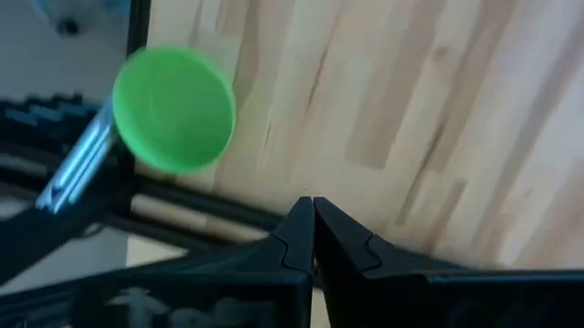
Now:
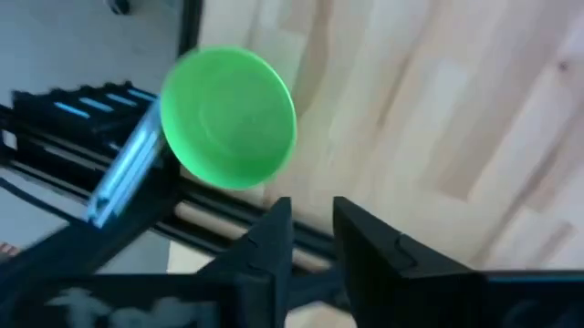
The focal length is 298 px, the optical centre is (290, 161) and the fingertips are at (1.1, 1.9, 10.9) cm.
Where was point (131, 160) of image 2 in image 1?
[86, 152]
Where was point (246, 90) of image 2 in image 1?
[192, 85]
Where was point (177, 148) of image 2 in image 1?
[130, 139]
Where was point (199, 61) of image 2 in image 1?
[147, 59]
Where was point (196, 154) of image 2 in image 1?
[148, 143]
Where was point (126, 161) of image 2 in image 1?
[81, 153]
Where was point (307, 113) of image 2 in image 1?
[246, 103]
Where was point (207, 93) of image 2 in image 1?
[156, 89]
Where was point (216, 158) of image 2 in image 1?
[166, 145]
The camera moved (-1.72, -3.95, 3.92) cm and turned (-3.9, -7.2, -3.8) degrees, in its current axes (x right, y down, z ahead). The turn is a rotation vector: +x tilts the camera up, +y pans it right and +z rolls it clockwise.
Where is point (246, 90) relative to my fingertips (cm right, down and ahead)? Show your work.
In image 1: (192, 85)
Lens distortion: small
Corrected for the turn = (192, 85) rotated by (3.9, 7.2, 3.8) degrees = (236, 61)
Disparity in y = 61 - 90 = -29 px
Pixels from centre = 61 - 161 = -100 px
Depth = (focal length × move down - pixels from centre × move ahead) / disparity = (298 × (-3.95) - (-100) × 3.92) / (-29) = (-1177.1 - (-392)) / (-29) = -785.1 / (-29) = 27.1 cm
Right of the camera = (x - centre x) × depth / focal length = (246 - 290) × 27.1 / 298 = -4.0 cm
Down from the camera = (y - centre y) × depth / focal length = (90 - 161) × 27.1 / 298 = -6.5 cm
From the fingertips = (right, down, depth) - fingertips = (-4.0, -6.5, 27.1) - (1.1, 1.9, 10.9) = (-5.1, -8.4, 16.2) cm
Would closing now pinch that exact spot? no
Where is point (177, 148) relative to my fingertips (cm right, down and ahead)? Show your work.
In image 1: (130, 139)
Lens distortion: small
Corrected for the turn = (130, 139) rotated by (3.9, 7.2, 3.8) degrees = (177, 111)
Disparity in y = 111 - 148 = -37 px
Pixels from centre = 111 - 161 = -50 px
Depth = (focal length × move down - pixels from centre × move ahead) / disparity = (298 × (-3.95) - (-50) × 3.92) / (-37) = (-1177.1 - (-196)) / (-37) = -981.1 / (-37) = 26.5 cm
Right of the camera = (x - centre x) × depth / focal length = (177 - 290) × 26.5 / 298 = -10.0 cm
Down from the camera = (y - centre y) × depth / focal length = (148 - 161) × 26.5 / 298 = -1.2 cm
From the fingertips = (right, down, depth) - fingertips = (-10.0, -1.2, 26.5) - (1.1, 1.9, 10.9) = (-11.1, -3.1, 15.6) cm
Would closing now pinch that exact spot? no
